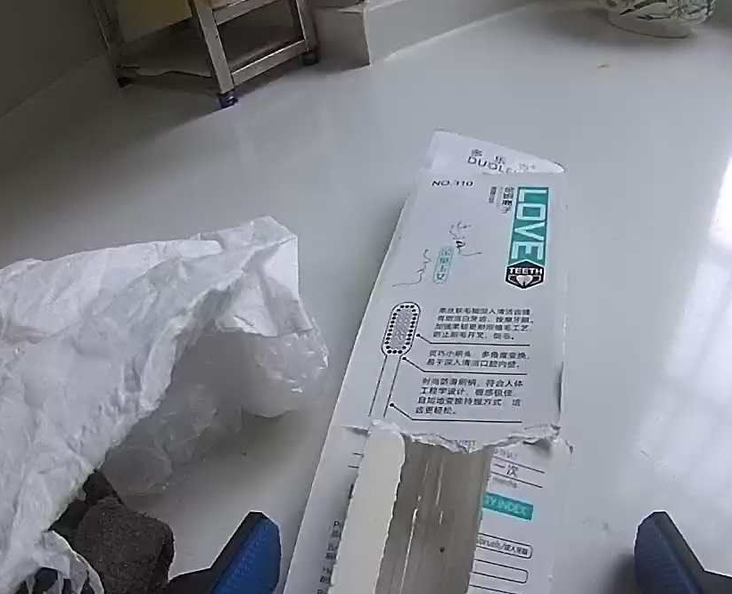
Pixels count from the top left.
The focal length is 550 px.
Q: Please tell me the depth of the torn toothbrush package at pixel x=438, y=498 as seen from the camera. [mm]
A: Roughly 105 mm.
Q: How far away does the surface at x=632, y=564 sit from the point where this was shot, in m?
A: I'd say 0.101 m.
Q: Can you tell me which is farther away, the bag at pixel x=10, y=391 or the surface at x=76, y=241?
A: I think the surface at x=76, y=241.
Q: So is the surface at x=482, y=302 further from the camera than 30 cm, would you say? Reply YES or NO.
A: NO
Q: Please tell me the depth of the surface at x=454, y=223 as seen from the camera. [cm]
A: Roughly 16.7 cm from the viewpoint.
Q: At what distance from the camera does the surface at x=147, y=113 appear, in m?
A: 0.374 m from the camera.
